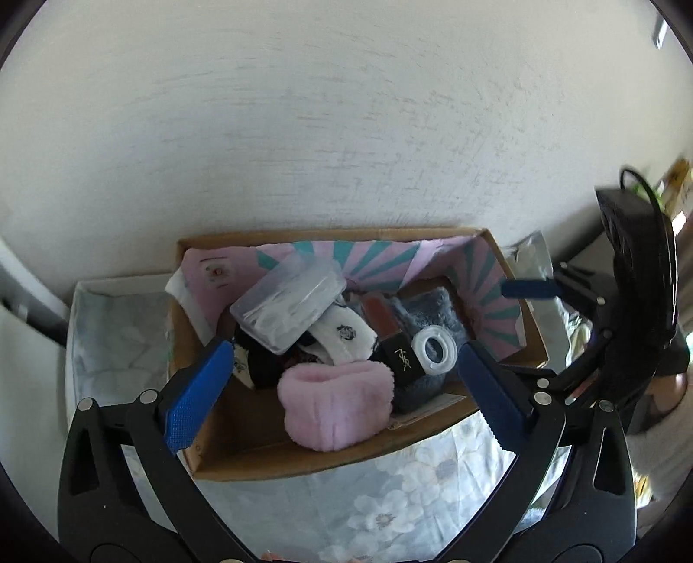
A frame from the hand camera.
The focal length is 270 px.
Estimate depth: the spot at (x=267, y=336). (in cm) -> It's roughly 18.3 cm from the lens.
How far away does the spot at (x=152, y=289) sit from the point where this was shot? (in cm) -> Looks like 23.2 cm.
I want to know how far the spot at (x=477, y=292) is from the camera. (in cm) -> It's about 30.0 cm away.
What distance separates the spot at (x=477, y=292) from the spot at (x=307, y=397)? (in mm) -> About 241 mm apart.
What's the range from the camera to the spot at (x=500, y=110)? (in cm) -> Looks like 15.2 cm.
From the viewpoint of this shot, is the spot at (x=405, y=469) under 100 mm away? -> no
